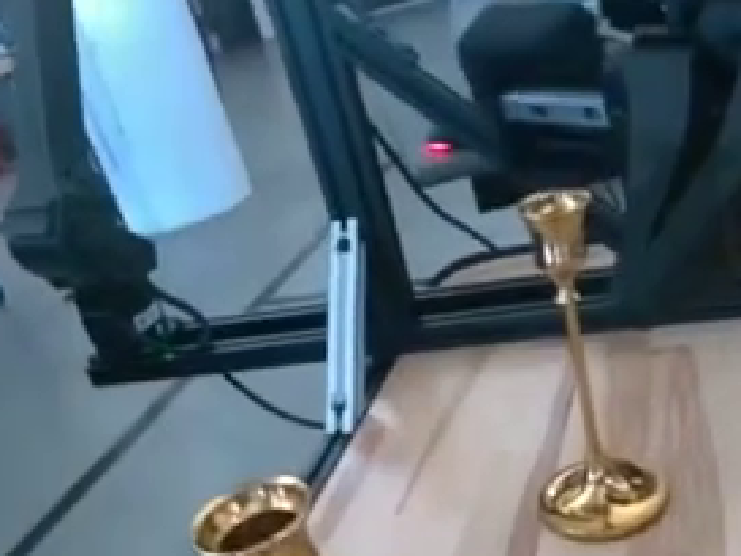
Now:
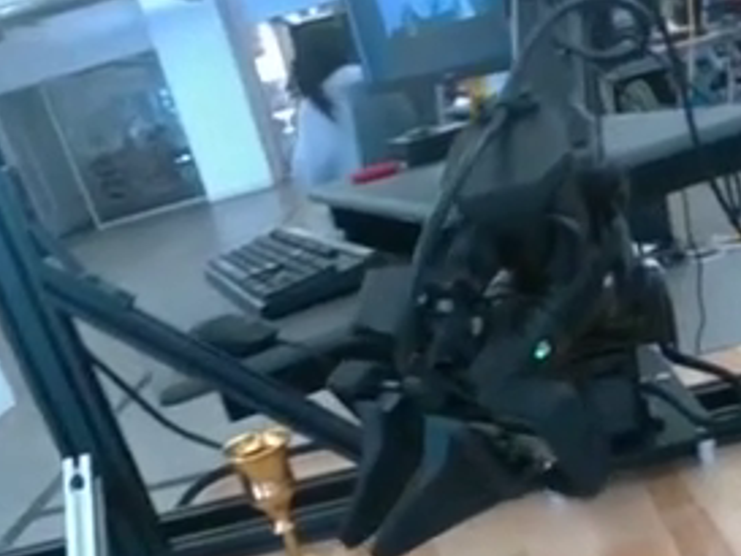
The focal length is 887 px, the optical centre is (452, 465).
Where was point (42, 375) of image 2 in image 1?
[322, 131]
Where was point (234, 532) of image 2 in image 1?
[483, 317]
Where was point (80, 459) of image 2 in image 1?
[347, 223]
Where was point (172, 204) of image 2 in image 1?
[412, 0]
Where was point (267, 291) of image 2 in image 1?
hidden
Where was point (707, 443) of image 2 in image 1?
out of view
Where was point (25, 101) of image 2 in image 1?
out of view
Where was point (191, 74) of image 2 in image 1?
out of view
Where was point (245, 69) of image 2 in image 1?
out of view
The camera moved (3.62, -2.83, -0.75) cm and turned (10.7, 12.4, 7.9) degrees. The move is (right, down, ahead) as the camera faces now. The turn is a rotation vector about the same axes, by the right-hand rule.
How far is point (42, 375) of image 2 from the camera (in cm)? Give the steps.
Same point in image 1: (322, 131)
Lens distortion: small
Without the rotation = (322, 131) rotated by (-10.7, -12.4, -7.9) degrees = (93, 330)
Shift in x = 93 − 42 = 51 px
Pixels from centre = 93 − 452 = -359 px
Depth = (focal length × move right − pixels from centre × move ahead) ÷ shift = (887 × 3.62 − (-359) × (-0.75)) ÷ 51 = (3210.94 − 269.25) ÷ 51 = 2941.69 ÷ 51 = 57.7 cm
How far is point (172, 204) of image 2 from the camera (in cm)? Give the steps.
Same point in image 1: (412, 0)
Lens distortion: small
Without the rotation = (412, 0) rotated by (-10.7, -12.4, -7.9) degrees = (174, 203)
Shift in x = 174 − 172 = 2 px, too small to triangulate
Depth ≈ 453.2 cm
